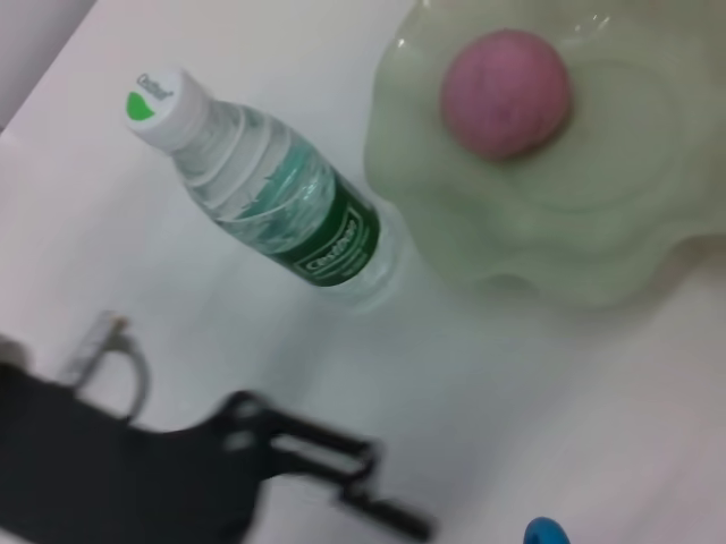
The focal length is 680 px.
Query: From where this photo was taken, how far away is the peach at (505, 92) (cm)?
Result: Close to 34.4 centimetres.
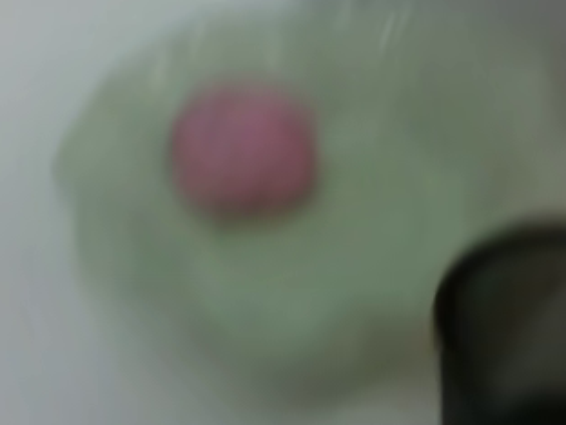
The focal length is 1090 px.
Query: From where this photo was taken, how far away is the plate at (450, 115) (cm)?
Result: Close to 50.6 centimetres.
